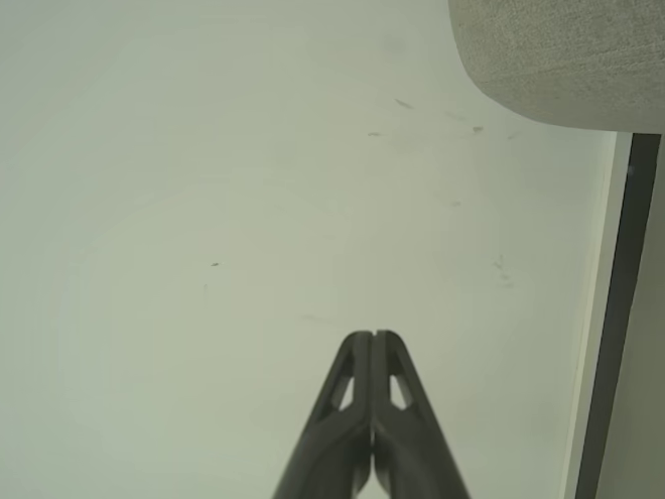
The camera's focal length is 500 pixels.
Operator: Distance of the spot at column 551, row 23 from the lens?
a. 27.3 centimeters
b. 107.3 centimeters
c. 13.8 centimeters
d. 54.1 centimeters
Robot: a
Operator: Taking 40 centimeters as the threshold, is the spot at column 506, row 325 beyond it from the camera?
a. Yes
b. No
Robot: a
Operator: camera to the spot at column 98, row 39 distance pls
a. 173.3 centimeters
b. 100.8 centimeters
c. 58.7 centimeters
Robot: c
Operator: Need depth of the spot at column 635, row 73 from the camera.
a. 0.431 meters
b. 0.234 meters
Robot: b
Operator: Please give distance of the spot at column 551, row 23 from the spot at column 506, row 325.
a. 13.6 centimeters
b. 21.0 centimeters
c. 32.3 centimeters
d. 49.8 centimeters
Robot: d
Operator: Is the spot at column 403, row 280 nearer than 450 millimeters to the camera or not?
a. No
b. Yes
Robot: a
